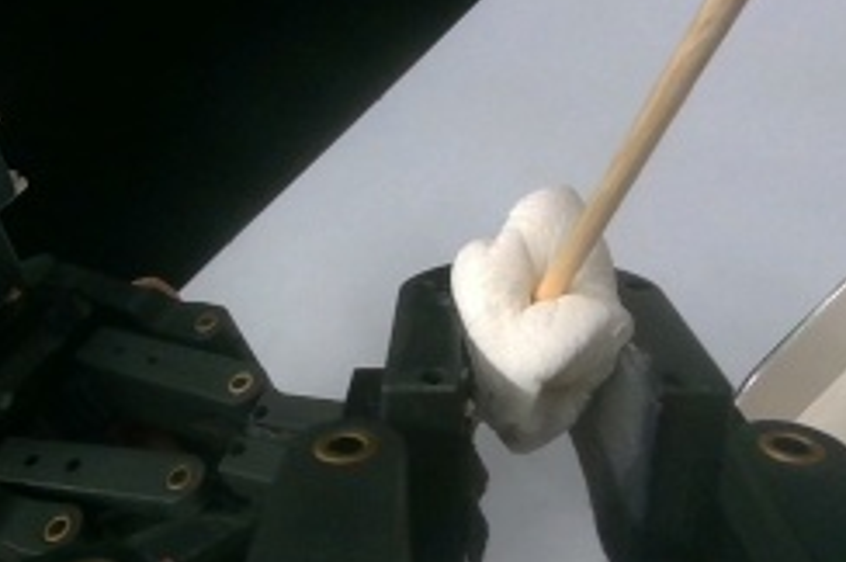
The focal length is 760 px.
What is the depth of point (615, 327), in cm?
8.6
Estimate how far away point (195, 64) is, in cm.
85.2
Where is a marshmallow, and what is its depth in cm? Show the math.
Location: (546, 345)
Endpoints: (469, 342), (614, 294)
Span in pixels = √((614 − 469)² + (342 − 294)²) = 153 px
Real span ≈ 1.8 cm
Distance from the camera = focal length × real span ÷ span in pixels = 760 × 1.8 ÷ 153 = 8.9 cm
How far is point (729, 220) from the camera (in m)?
0.249
